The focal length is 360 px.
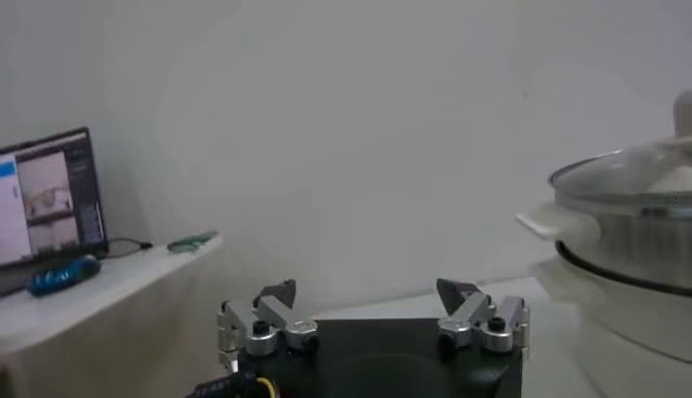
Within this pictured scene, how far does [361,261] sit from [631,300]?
47.1 centimetres

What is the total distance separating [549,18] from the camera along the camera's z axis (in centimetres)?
58.8

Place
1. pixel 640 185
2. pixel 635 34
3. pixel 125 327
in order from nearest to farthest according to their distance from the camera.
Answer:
1. pixel 640 185
2. pixel 635 34
3. pixel 125 327

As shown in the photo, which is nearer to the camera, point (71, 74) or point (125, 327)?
point (71, 74)

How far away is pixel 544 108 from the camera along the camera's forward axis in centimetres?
61.1

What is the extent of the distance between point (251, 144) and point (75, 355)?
0.682 metres

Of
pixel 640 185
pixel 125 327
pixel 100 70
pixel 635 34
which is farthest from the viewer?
pixel 125 327

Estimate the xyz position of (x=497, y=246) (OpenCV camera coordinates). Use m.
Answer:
(0.277, 0.081, 0.660)

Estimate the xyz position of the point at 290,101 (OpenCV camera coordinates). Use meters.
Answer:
(-0.112, -0.192, 0.675)

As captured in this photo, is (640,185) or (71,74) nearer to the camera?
(640,185)

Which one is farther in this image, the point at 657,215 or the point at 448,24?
the point at 448,24

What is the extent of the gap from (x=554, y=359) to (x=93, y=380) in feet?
3.235

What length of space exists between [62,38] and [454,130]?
809 mm

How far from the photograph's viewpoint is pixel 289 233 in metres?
0.716

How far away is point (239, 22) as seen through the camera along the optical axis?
2.183ft

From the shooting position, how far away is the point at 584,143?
2.000ft

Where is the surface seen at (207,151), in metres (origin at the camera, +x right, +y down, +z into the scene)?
(-0.287, -0.102, 0.715)

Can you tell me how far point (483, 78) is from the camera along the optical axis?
0.619 metres

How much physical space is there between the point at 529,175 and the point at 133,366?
94.9 cm

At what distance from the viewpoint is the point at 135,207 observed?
758 millimetres

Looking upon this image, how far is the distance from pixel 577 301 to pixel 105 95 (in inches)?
34.57

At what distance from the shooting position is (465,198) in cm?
65.6

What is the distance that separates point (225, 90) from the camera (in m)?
0.690
